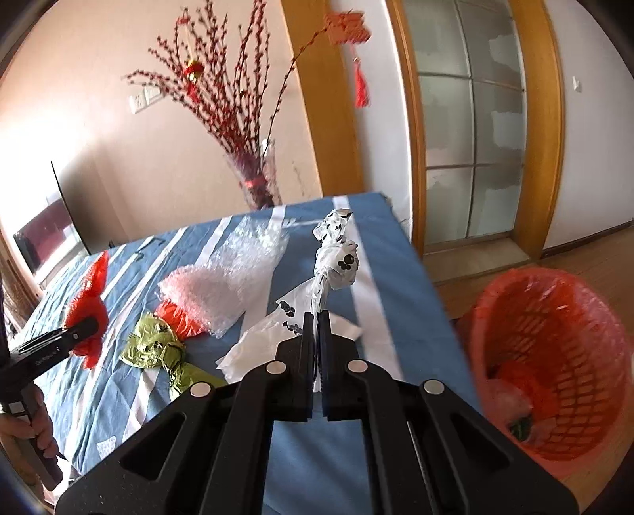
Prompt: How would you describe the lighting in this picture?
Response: Bright indoor light, strongest at the left

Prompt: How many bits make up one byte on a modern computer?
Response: Eight bits

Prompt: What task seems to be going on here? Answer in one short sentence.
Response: Grippers are picking up crumpled plastic bags, probably to put them in the basket.

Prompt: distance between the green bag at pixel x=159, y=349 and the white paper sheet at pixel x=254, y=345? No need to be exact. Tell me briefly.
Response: Around 13 cm, point to point.

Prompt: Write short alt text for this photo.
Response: Grippers tidying plastic bags on a table

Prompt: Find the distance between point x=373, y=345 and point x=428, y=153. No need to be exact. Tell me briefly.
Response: approx 119 cm

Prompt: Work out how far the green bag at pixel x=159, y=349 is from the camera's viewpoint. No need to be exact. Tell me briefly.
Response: About 23 cm.

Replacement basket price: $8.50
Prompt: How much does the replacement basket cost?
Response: $8.50

